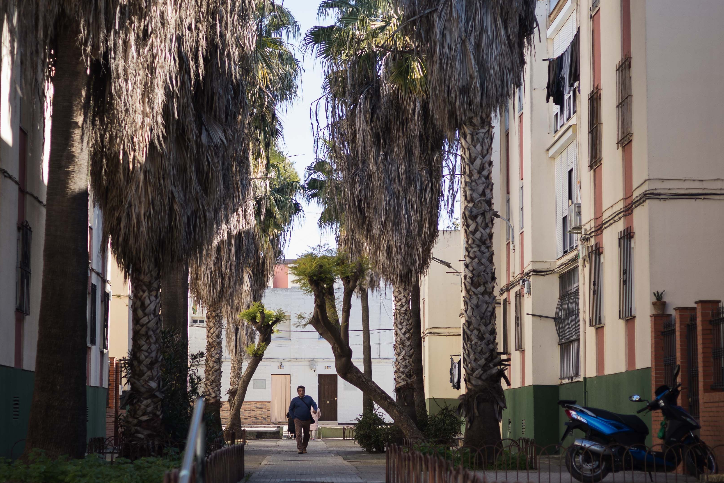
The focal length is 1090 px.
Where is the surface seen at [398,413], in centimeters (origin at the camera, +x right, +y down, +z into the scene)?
(71, 340, 2172)

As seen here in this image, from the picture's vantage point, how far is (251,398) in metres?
58.2

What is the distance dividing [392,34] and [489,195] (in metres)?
3.83

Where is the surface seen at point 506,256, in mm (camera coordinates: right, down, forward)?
(4299, 438, 32823)

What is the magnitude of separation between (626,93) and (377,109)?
5.91 meters

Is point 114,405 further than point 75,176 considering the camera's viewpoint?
Yes

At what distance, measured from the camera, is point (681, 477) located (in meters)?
14.4

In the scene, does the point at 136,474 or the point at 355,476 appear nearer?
the point at 136,474

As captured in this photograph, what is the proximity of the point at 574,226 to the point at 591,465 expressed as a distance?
38.3 feet

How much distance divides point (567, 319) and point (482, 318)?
30.1 ft

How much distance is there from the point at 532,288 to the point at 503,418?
423cm

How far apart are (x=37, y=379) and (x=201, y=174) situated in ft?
15.1

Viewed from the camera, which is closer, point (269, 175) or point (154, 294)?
point (154, 294)

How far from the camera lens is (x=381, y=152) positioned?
2337cm

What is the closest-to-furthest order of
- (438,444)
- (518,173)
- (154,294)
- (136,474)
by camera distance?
(136,474) < (154,294) < (438,444) < (518,173)

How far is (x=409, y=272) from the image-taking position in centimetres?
2479

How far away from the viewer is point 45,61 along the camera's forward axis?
39.0 ft

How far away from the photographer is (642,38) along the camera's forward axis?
17.7 meters

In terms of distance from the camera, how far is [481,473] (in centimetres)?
1553

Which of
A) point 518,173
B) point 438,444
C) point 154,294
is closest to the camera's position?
point 154,294

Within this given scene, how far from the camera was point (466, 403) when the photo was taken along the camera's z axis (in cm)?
1733

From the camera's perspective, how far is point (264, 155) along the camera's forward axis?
94.3 feet

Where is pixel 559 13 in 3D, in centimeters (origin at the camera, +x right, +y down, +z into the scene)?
(499, -578, 2796)
